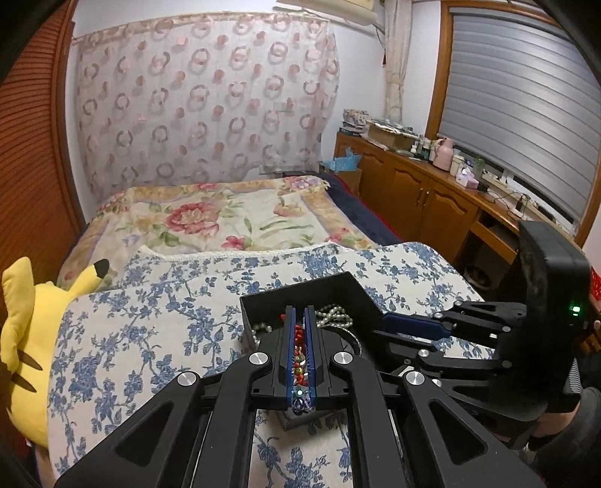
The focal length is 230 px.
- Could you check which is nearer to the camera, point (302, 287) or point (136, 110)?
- The closer one is point (302, 287).
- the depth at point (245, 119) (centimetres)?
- 163.9 cm.
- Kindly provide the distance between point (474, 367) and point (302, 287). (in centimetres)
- The distance is about 18.3 cm.
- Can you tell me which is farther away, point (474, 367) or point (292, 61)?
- Point (292, 61), it's more distant.
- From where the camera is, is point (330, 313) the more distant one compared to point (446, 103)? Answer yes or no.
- No
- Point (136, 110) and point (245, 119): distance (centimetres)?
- Somewhere around 93.8 cm.
